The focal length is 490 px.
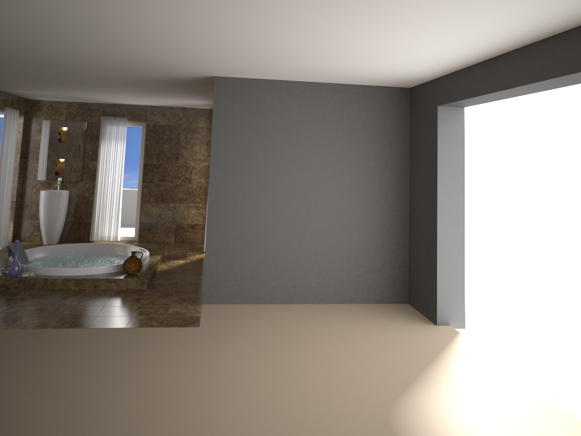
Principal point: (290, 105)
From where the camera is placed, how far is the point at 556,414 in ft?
10.5

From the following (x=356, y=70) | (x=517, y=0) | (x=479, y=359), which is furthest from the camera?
(x=356, y=70)

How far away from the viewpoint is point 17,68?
18.2ft

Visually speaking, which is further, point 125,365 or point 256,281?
point 256,281

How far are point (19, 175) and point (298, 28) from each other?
726 cm

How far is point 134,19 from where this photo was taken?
337 centimetres

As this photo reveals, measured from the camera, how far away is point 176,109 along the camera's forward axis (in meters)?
9.23

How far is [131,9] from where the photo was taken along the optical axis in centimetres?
314

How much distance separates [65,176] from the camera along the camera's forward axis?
8.81 m

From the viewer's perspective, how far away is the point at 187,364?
375cm

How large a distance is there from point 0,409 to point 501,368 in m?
3.57

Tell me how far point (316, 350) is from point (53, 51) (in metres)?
3.56

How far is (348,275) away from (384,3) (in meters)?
3.71

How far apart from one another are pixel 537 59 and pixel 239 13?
2.16 meters

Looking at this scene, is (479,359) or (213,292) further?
(213,292)

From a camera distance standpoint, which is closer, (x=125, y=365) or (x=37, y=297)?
(x=125, y=365)

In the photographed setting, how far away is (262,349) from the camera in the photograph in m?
4.11

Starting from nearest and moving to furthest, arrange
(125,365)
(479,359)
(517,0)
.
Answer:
(517,0) → (125,365) → (479,359)

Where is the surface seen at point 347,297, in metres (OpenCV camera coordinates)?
(0.64, 2.17, 5.52)

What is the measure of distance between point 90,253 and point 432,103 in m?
5.46

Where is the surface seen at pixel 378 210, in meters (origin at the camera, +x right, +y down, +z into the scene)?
(1.02, 1.22, 5.68)

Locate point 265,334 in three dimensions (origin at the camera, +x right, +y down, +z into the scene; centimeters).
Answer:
(-23, 209, 447)

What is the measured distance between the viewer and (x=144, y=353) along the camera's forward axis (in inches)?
155
